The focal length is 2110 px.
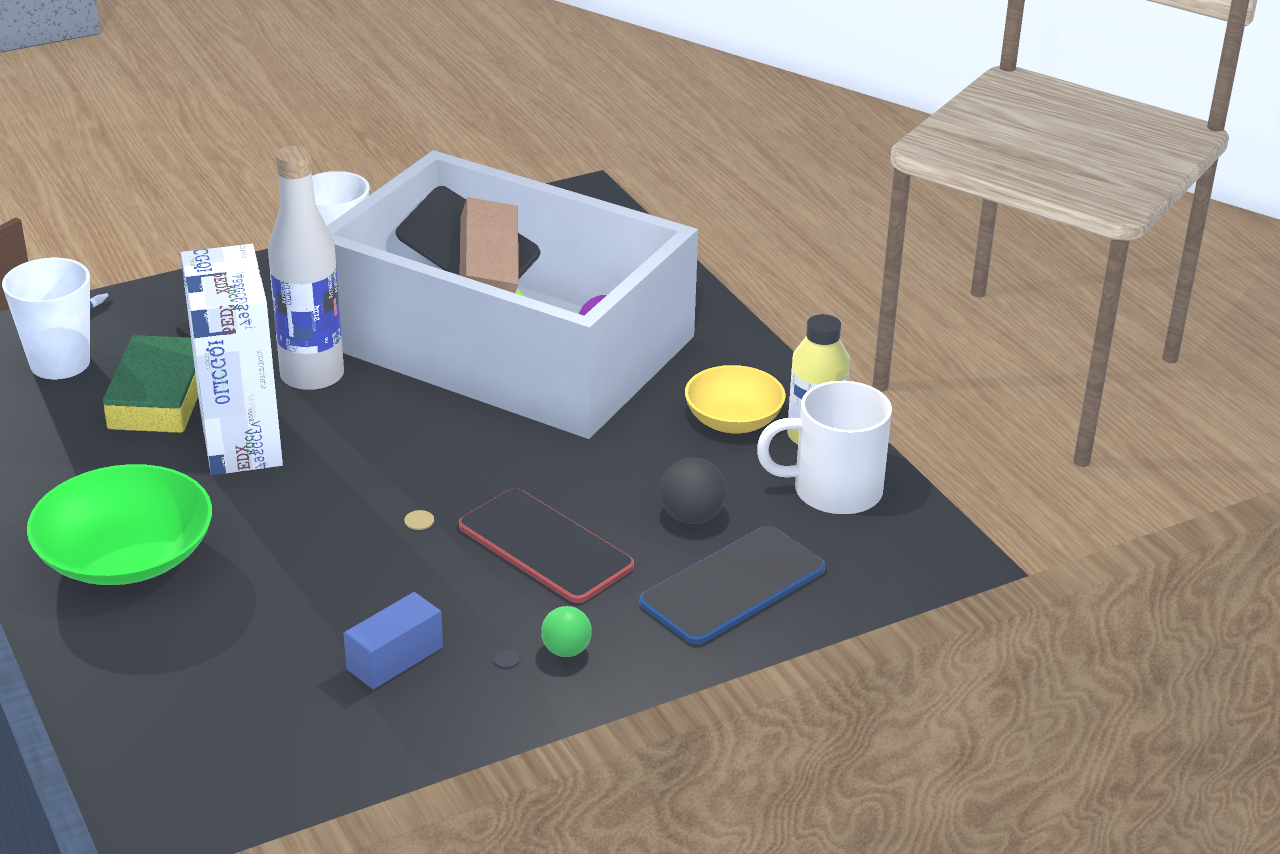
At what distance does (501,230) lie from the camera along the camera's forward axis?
1.97 metres

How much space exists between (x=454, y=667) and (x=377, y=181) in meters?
2.70

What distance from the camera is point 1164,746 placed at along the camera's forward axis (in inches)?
43.77

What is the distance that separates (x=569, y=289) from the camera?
2080 millimetres

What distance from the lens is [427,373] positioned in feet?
6.46

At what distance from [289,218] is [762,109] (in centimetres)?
276.0

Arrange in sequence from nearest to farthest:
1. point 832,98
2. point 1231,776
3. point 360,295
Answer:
1. point 1231,776
2. point 360,295
3. point 832,98

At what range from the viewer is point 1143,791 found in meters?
1.13

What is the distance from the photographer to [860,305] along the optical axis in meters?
3.88

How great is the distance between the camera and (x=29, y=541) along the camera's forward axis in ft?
5.62

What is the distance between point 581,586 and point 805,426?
241mm

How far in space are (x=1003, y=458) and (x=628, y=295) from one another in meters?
1.74

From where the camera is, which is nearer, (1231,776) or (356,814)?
(356,814)

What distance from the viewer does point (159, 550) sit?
175.8 cm

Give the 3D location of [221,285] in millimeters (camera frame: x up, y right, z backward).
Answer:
(120, -354, -1783)

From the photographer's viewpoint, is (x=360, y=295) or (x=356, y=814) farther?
(x=360, y=295)

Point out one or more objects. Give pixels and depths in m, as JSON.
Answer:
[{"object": "phone", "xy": [546, 545], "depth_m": 1.766}, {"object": "cup", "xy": [51, 314], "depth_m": 1.917}]

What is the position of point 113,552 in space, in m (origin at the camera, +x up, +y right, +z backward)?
(-0.105, -0.439, -1.754)
